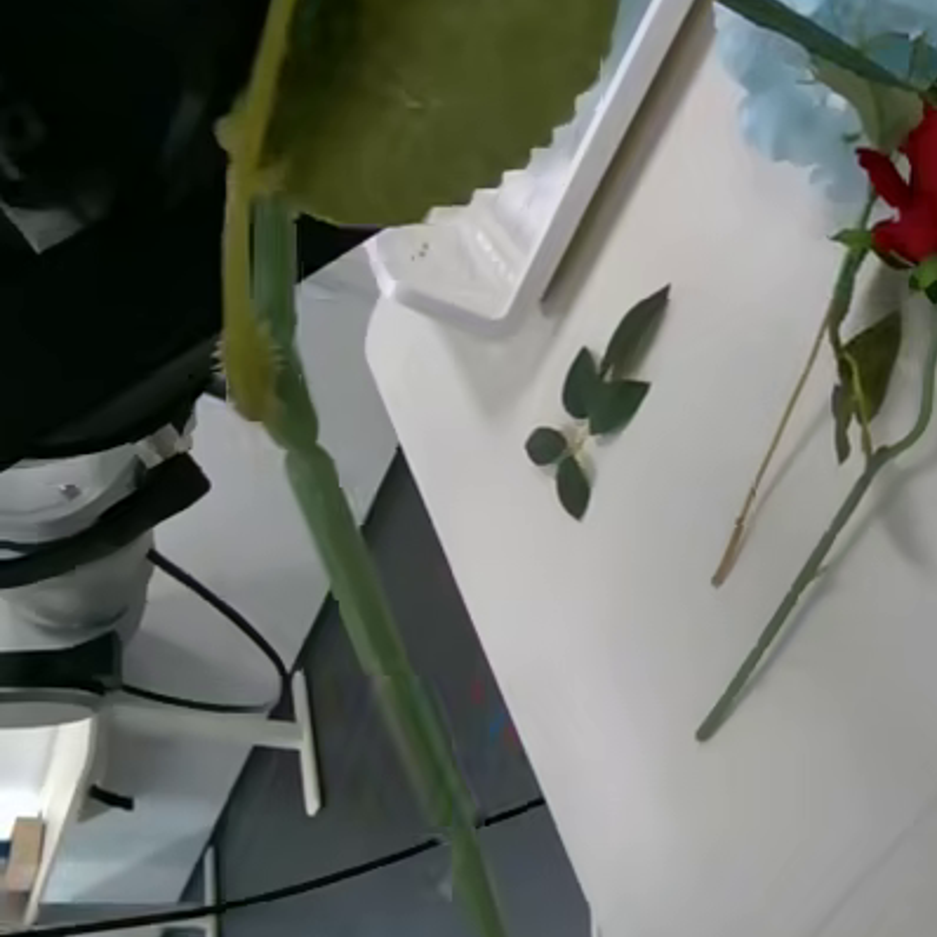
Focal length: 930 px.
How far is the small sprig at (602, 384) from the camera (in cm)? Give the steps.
Actual size: about 13.5 cm
Endpoints: (556, 474), (650, 295)
Size in the image = sqrt((650 - 556)^2 + (474 - 295)^2) = 202 px
Depth = focal length * actual size / size in the image = 930 * 13.5 / 202 = 62.2 cm
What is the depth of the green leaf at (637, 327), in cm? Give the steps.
Actual size: about 5.8 cm
Endpoints: (613, 376), (654, 293)
Size in the image = sqrt((654 - 613)^2 + (376 - 293)^2) = 93 px
Depth = focal length * actual size / size in the image = 930 * 5.8 / 93 = 58.0 cm
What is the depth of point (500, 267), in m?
0.763
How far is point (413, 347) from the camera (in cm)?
95.0
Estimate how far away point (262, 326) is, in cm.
8.4
